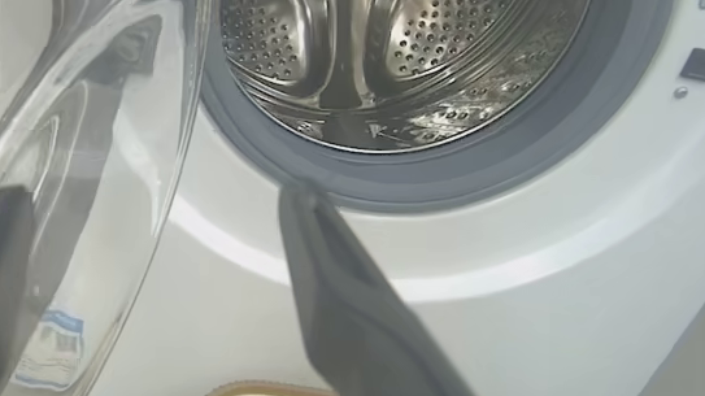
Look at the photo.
Question: how far is the spot at pixel x=632, y=159 from the spot at pixel x=248, y=391 in real life
1. 0.20 meters
2. 0.65 meters
3. 0.36 meters
Answer: 3. 0.36 meters

Question: what is distance of the spot at pixel x=383, y=213 to the camera
1. 0.95 meters
2. 0.56 meters
Answer: 2. 0.56 meters

Question: What's the z-distance of the spot at pixel x=239, y=213 from the camera?
1. 0.98 meters
2. 0.53 meters
Answer: 2. 0.53 meters

Question: How far off is the spot at pixel x=248, y=391 from whoever took this picture?
1. 0.57 meters
2. 0.28 meters
Answer: 1. 0.57 meters

Question: Estimate the camera's range to the spot at pixel x=632, y=159.
1. 0.39 meters
2. 0.78 meters
3. 0.55 meters
Answer: 3. 0.55 meters

Question: Depth estimate for the spot at pixel x=597, y=144, please.
1. 0.54 meters
2. 0.79 meters
3. 1.14 meters
Answer: 1. 0.54 meters

